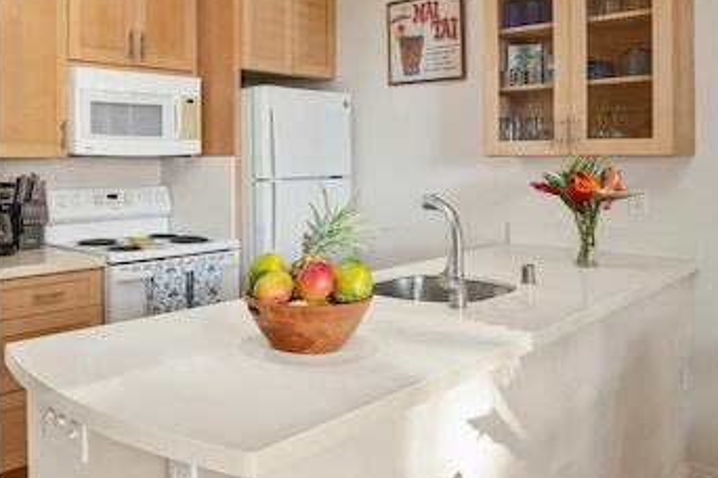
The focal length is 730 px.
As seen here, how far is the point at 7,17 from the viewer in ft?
9.62

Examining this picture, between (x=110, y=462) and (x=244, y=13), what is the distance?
280 cm

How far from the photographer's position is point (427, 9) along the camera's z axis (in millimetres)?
3883

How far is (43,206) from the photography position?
333 cm

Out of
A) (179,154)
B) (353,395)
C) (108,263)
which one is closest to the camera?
(353,395)

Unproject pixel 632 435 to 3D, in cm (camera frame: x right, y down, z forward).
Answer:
(90, 64, 267)

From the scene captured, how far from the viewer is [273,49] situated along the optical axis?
3.86m

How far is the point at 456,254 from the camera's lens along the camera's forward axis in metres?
2.13

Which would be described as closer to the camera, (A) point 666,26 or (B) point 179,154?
(A) point 666,26

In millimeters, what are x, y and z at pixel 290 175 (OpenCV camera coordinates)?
(-363, -339, 3786)

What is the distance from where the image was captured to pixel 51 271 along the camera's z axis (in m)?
2.87

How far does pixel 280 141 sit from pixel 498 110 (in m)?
1.10

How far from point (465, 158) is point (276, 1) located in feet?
4.32

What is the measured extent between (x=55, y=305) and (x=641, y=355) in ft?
7.32

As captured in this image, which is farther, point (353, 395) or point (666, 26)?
point (666, 26)

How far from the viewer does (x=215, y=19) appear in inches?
145

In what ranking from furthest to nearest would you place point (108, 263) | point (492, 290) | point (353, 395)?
1. point (108, 263)
2. point (492, 290)
3. point (353, 395)

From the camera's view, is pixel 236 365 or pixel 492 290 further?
pixel 492 290

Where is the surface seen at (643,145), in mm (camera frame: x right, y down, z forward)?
(1096, -376, 3003)

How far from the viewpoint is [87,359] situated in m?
1.48

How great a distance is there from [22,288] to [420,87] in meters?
2.29

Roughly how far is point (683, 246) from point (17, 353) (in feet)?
8.87

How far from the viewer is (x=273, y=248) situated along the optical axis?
3711 mm
